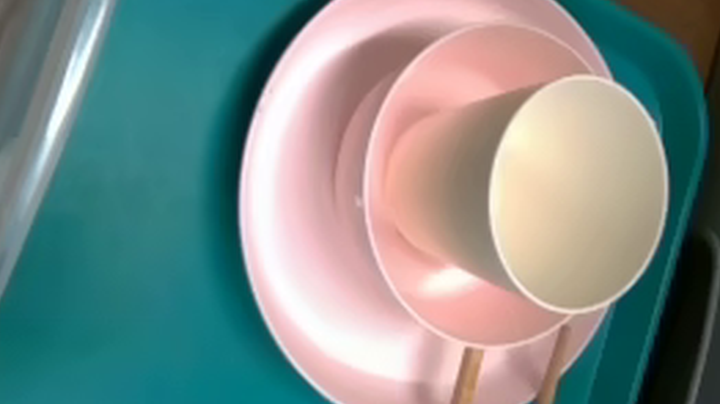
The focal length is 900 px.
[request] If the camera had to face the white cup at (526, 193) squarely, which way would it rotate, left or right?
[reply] right
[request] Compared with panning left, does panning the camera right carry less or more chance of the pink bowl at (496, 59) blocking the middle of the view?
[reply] more
